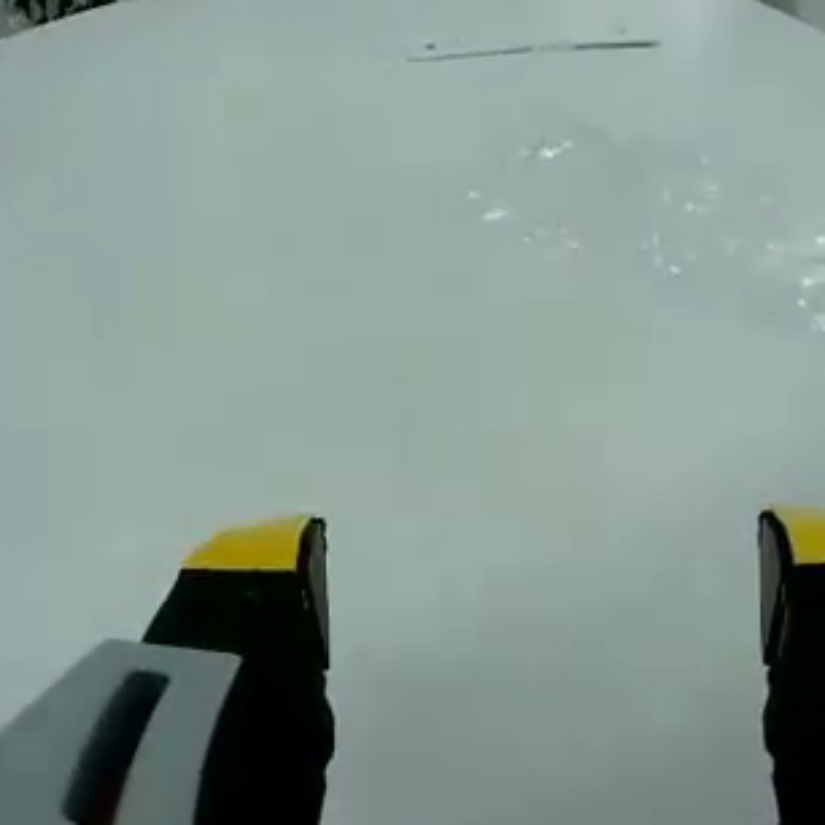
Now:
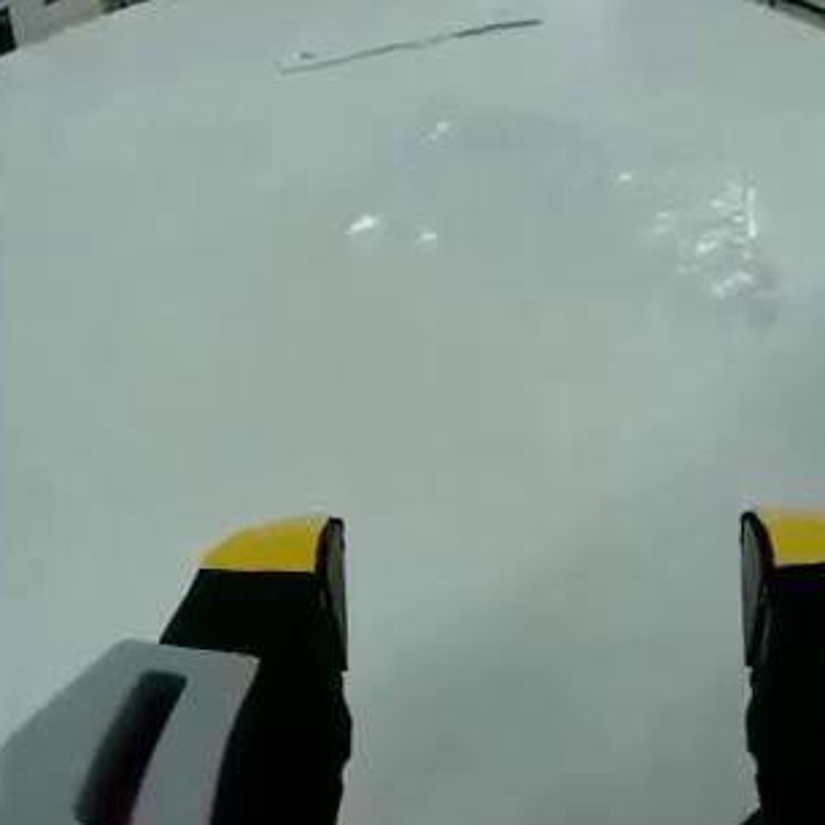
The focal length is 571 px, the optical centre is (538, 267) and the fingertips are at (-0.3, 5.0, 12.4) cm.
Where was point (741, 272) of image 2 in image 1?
out of view
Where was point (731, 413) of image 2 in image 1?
[815, 439]
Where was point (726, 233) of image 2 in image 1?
out of view
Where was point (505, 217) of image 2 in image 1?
[609, 229]
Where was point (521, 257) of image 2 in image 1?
[624, 269]
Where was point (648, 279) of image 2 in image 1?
[748, 304]
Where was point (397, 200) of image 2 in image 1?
[501, 201]
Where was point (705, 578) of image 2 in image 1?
[739, 590]
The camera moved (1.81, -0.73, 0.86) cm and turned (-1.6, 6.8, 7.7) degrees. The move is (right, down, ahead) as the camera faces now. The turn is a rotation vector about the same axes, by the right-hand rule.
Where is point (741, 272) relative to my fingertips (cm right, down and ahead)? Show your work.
In image 1: out of view, so can't triangulate
Depth ≈ 30.1 cm
Right of the camera ≈ 11.2 cm
Down from the camera ≈ 0.3 cm
From the fingertips = (right, down, depth) - fingertips = (11.2, 0.3, 30.1) - (-0.3, 5.0, 12.4) = (11.5, -4.7, 17.7) cm
Between the fingers? no
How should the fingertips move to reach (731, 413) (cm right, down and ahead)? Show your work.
In image 1: (815, 439)
Lens distortion: too large to triangulate
Depth ≈ 22.8 cm
Right of the camera ≈ 8.2 cm
Down from the camera ≈ 6.2 cm
From the fingertips = (right, down, depth) - fingertips = (8.2, 6.2, 22.8) - (-0.3, 5.0, 12.4) = (8.5, 1.2, 10.4) cm
Between the fingers? no
